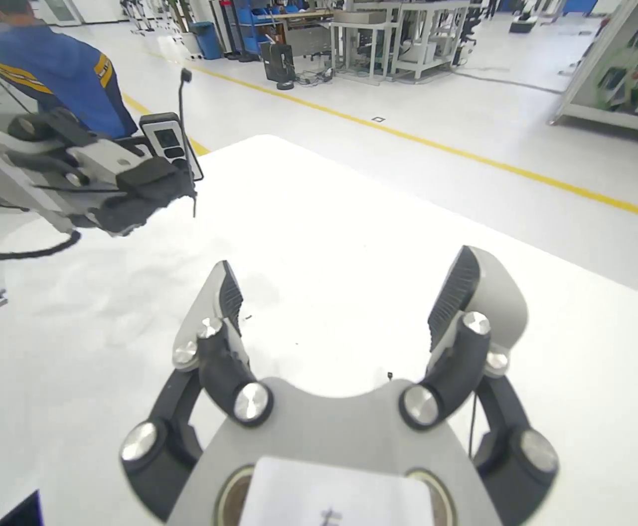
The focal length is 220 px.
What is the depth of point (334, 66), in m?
3.610
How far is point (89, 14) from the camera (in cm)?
409.9
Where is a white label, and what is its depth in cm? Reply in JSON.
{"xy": [289, 492], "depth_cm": 4.4}
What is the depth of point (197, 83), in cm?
337.8
